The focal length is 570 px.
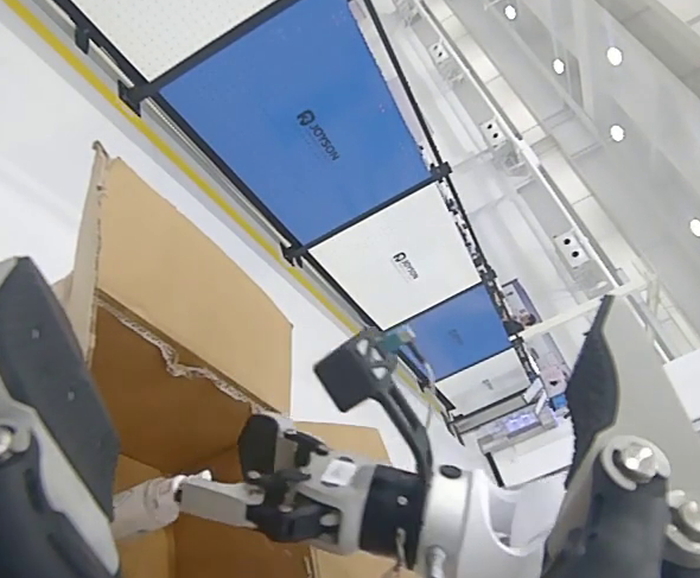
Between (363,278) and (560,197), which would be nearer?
(363,278)

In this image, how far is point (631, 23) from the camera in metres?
5.868

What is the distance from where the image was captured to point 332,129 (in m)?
2.890

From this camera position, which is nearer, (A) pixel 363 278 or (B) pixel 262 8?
(B) pixel 262 8

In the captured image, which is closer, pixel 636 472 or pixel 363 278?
pixel 636 472

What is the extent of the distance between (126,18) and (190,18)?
252 millimetres

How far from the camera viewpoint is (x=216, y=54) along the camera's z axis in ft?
7.835

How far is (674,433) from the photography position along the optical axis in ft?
0.304

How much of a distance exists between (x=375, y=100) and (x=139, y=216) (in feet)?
8.354

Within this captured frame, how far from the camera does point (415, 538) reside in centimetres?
34.0

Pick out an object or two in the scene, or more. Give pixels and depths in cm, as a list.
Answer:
- box [170, 348]: 47.3 cm

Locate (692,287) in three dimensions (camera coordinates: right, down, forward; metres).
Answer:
(3.737, -0.013, 6.304)

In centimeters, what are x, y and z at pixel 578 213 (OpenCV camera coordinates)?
(278.7, -93.0, 702.5)

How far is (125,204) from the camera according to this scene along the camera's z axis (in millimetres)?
450

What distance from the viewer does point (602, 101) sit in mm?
6784

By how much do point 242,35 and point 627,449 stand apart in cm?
257.9

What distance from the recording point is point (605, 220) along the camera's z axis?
6.942m

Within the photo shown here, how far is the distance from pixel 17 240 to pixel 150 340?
1.219 m
